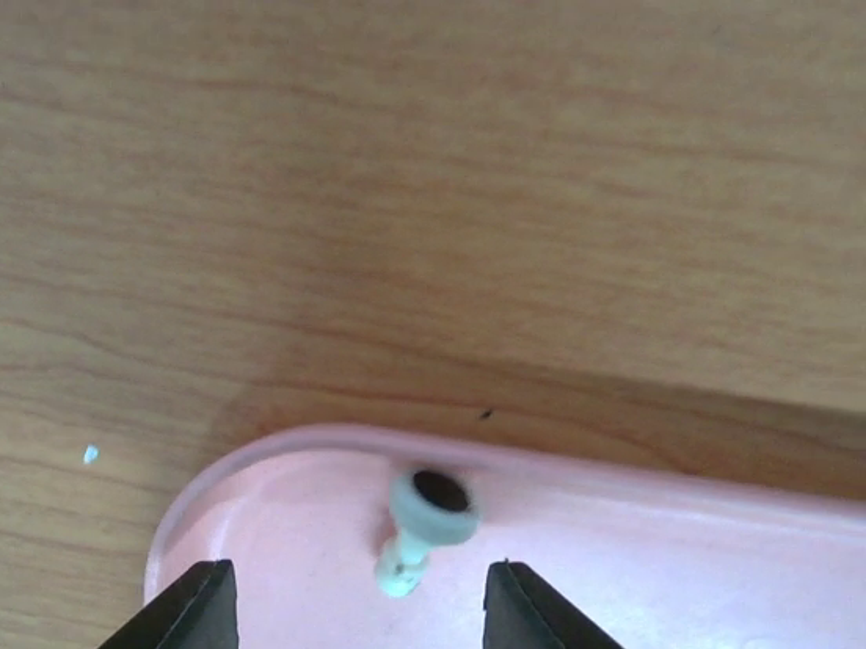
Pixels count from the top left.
Measure how far the pink tray seen at column 731, row 587 is from the gripper's fingertips. No need to be exact. Tell me briefly.
=> The fingertips are 0.07 m from the pink tray seen at column 731, row 587.
